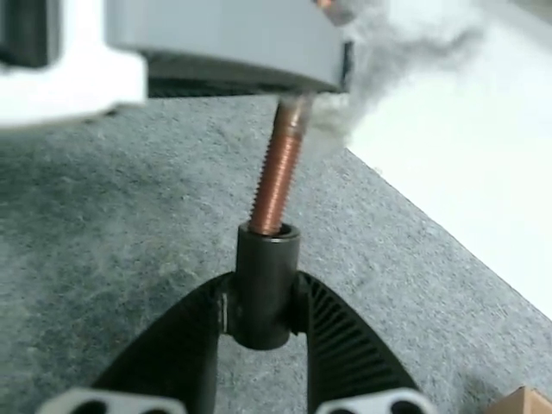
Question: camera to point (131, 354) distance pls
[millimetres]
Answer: 83mm

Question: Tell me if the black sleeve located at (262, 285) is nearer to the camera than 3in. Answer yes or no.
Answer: no

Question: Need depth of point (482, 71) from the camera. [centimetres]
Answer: 39.6cm

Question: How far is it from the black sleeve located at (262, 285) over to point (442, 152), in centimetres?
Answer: 37.9cm

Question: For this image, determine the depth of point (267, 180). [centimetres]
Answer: 11.3cm

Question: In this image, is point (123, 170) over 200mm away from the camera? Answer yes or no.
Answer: yes

